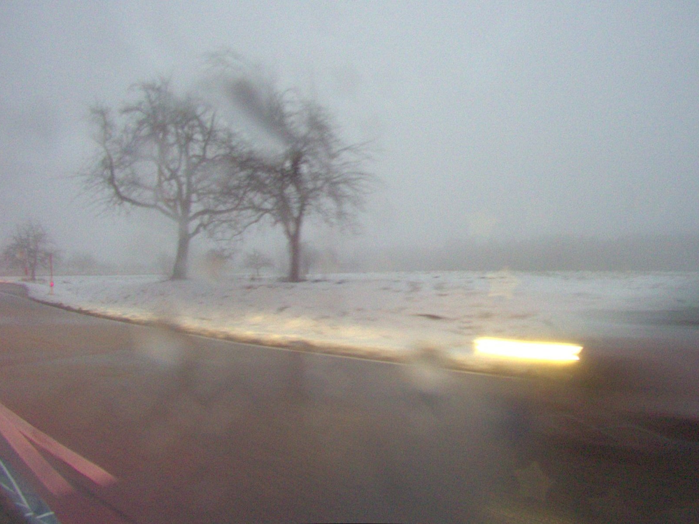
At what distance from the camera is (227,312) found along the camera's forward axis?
14.6m

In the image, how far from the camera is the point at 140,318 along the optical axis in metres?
13.6

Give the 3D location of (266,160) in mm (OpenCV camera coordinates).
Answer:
(-466, -557, 2473)

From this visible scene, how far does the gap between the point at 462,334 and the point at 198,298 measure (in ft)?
38.1

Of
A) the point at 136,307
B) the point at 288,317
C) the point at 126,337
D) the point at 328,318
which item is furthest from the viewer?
the point at 136,307

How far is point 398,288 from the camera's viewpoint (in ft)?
41.8

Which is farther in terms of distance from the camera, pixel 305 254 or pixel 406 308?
pixel 305 254

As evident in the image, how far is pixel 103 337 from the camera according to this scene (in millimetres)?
10558

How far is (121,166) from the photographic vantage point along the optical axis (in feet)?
58.8

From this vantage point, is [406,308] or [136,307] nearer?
[406,308]

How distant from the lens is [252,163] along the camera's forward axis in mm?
2645

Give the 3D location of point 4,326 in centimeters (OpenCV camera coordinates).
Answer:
(-1008, 185, 1291)

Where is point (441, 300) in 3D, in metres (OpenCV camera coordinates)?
(2.23, 0.90, 10.54)

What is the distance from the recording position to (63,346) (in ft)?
29.8

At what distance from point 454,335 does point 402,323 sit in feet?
4.64

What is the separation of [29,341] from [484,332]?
398 inches

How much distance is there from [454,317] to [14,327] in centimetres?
1232

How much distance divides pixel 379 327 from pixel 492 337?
8.98 feet

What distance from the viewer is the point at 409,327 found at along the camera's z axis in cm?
1018

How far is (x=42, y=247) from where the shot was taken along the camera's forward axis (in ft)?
178

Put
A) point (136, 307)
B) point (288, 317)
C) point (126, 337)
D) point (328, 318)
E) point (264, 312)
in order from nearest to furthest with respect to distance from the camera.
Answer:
point (126, 337), point (328, 318), point (288, 317), point (264, 312), point (136, 307)

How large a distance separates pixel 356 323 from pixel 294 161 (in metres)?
8.99

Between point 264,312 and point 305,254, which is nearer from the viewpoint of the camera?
point 264,312
